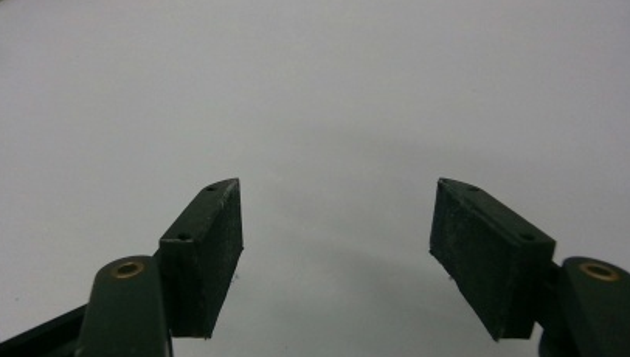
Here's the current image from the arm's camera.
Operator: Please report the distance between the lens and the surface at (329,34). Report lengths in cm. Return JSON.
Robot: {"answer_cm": 22.4}
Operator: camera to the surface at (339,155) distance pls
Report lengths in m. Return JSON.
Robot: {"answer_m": 0.160}
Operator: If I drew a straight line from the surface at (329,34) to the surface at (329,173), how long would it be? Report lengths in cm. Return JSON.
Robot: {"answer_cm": 11.6}
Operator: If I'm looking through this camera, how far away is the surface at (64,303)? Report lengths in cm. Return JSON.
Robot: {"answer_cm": 12.3}
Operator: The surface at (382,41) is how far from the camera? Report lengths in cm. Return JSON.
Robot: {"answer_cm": 21.7}
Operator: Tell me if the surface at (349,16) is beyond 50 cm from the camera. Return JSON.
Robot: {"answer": false}
